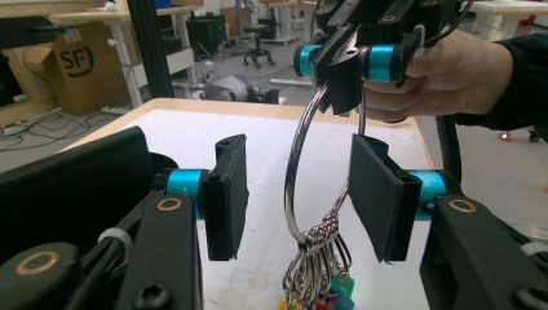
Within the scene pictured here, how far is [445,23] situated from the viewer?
15.2cm

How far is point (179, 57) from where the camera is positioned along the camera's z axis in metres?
2.341

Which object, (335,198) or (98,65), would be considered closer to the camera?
(335,198)

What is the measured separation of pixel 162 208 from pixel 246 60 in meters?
3.549

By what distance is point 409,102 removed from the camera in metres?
0.207

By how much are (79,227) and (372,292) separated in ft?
0.870

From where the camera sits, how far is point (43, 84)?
2148 millimetres

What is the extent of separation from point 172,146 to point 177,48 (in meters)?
2.308

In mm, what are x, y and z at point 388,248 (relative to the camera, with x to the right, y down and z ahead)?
(34, 28, 83)

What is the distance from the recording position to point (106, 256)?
6.4cm

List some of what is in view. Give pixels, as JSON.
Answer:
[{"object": "key ring", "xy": [299, 155]}]

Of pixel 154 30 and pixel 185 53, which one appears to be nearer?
pixel 154 30

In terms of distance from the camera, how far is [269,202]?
12.51 inches

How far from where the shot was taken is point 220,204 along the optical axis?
82 millimetres

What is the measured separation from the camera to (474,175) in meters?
1.420

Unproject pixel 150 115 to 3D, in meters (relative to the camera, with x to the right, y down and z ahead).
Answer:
(-0.243, -0.077, 0.549)

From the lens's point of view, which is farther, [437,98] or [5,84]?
[5,84]

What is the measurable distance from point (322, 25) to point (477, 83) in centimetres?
14.3
